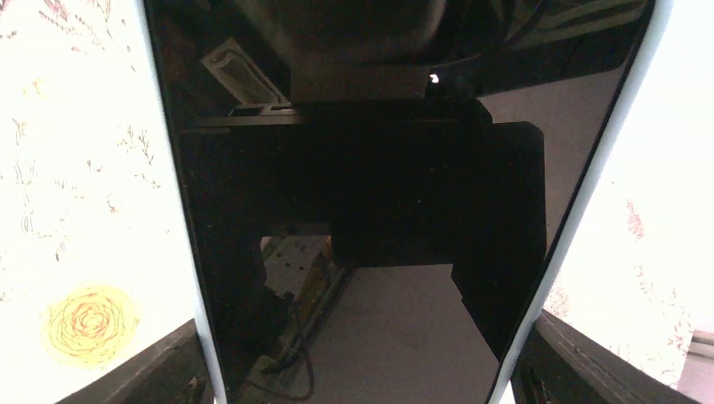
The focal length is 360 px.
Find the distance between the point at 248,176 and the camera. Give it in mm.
~64 mm.

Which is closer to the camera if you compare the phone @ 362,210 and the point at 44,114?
The phone @ 362,210.

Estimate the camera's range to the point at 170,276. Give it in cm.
~18.0 cm.

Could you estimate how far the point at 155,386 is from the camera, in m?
~0.069 m.

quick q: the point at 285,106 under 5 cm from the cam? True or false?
False.

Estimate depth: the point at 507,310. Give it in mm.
~77 mm.

